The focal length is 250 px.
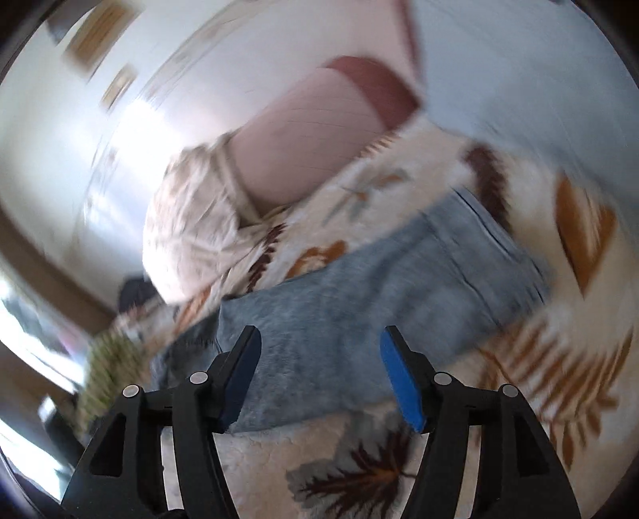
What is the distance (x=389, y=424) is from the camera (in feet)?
0.57

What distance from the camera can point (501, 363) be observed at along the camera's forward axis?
146mm

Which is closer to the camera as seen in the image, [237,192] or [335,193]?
[335,193]

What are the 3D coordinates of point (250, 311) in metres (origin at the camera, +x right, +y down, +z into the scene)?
(-0.103, 0.068, 0.363)

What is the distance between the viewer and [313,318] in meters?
0.29

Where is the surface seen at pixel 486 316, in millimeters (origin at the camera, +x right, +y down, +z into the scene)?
(148, 44, 176)

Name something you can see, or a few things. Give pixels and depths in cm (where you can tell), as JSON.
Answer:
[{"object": "pants", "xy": [359, 303], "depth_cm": 27.6}, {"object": "leaf-print bed cover", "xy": [559, 359]}]

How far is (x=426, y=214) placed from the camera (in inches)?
11.31

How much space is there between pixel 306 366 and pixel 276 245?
272 millimetres

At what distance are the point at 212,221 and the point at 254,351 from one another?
47.1cm

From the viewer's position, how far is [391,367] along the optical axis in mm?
94

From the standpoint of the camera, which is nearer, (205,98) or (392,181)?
(392,181)

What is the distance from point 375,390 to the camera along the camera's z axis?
0.21 metres

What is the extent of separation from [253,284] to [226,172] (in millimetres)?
285

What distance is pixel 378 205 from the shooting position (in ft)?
1.18

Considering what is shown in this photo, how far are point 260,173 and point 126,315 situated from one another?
2.490ft

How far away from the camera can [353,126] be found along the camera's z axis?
470 millimetres
